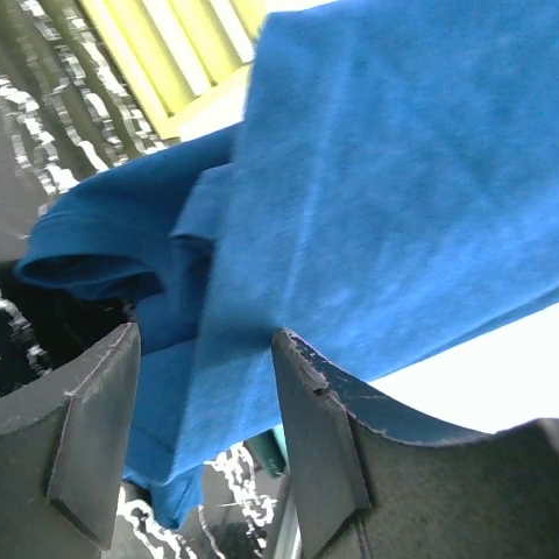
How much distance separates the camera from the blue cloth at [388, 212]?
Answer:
The photo places the blue cloth at [388, 212] at a depth of 149 mm.
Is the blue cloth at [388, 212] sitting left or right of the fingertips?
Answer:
To bring the tool in line with the blue cloth at [388, 212], nudge it right.
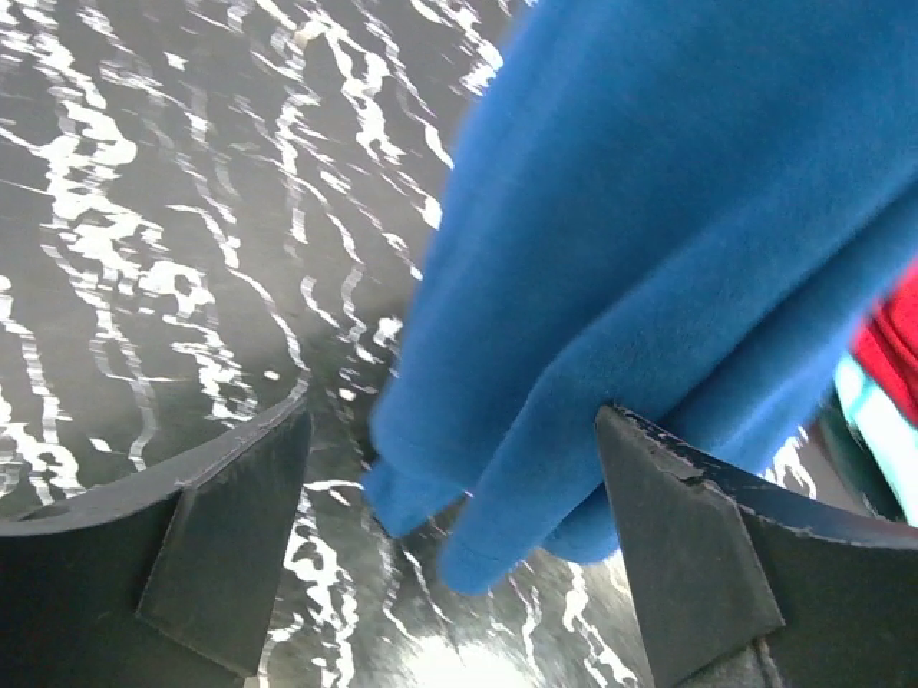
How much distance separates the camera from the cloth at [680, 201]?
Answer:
The photo places the cloth at [680, 201] at a depth of 127 mm.
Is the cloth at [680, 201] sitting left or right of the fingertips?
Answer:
To bring the tool in line with the cloth at [680, 201], nudge it right.
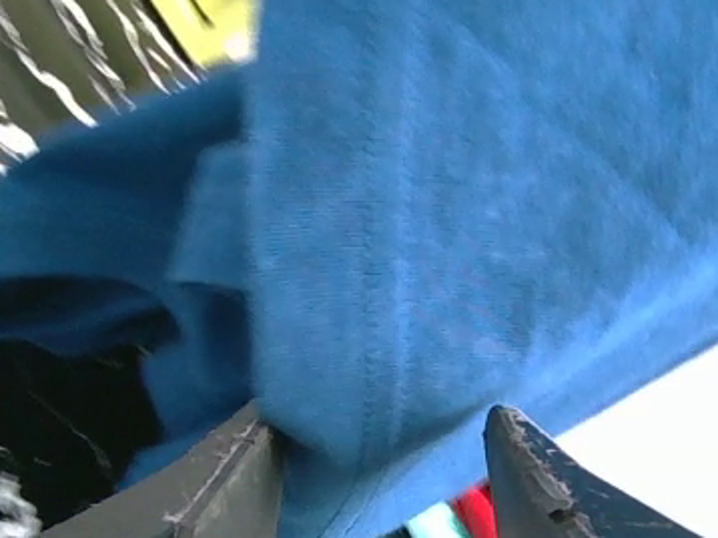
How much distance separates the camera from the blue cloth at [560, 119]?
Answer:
The photo places the blue cloth at [560, 119] at a depth of 146 mm.
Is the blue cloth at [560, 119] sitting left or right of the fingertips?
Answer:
To bring the tool in line with the blue cloth at [560, 119], nudge it right.
